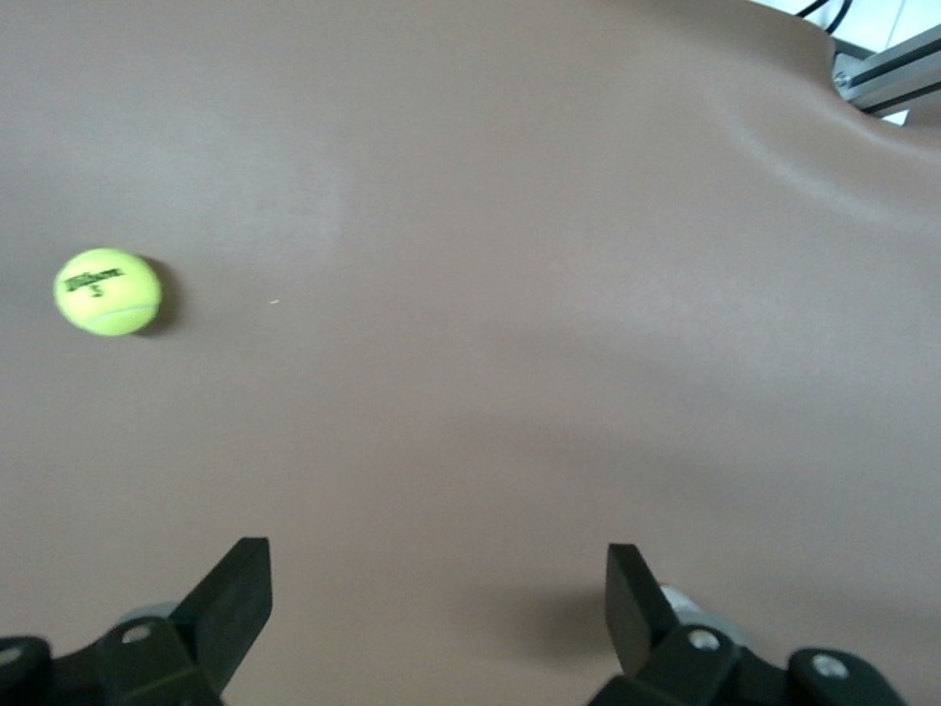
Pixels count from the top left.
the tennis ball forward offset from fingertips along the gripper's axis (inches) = 10.7
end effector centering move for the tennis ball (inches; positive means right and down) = [-10.6, -3.7]
